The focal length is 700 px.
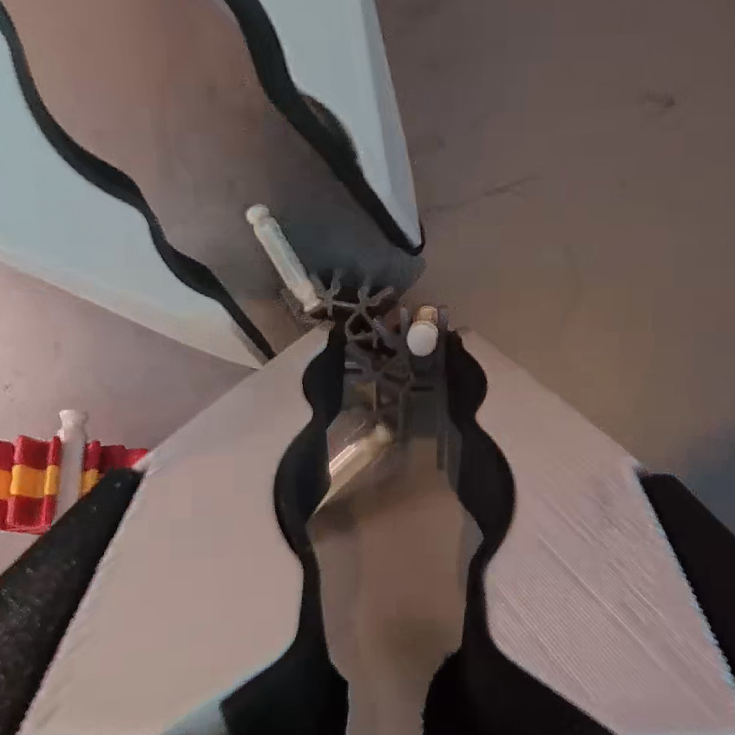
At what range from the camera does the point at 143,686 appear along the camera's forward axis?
0.067 meters

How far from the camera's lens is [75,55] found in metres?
0.216

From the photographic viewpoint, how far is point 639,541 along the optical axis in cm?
8.2

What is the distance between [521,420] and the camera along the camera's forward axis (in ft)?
0.347

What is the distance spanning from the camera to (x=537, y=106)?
18.2 centimetres

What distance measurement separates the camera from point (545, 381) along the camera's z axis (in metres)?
0.158

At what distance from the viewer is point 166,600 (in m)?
0.077

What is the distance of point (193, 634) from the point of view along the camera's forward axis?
73 mm
